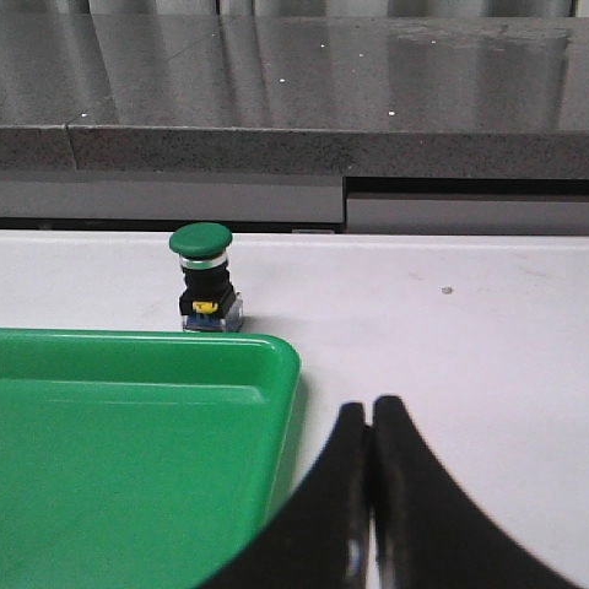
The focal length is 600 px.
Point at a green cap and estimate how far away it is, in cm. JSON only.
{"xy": [199, 239], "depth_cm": 37.3}
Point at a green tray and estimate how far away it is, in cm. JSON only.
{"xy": [130, 447], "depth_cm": 32.8}
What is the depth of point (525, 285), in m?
0.47
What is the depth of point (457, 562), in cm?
6.4
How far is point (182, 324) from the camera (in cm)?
39.8
